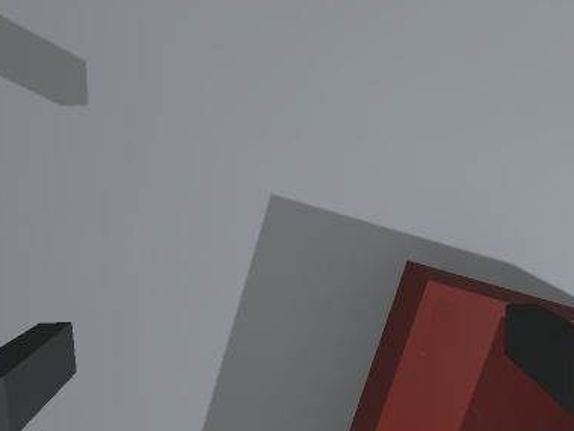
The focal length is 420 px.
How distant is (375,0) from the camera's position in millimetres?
143

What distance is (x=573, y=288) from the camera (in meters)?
0.161

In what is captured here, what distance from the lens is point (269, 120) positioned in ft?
0.490

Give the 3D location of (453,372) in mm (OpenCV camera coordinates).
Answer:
(64, 60, 163)

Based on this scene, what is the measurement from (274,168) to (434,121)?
2.36 inches

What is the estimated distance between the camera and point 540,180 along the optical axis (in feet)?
0.505

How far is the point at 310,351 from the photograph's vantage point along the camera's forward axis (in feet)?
0.539

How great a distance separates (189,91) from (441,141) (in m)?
0.091

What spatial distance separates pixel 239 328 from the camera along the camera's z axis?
0.163m

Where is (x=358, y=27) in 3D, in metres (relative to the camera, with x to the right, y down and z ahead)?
(0.025, -0.065, 0.144)

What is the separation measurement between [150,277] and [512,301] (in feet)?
0.418

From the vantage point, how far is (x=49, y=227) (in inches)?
6.11

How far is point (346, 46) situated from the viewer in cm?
14.5

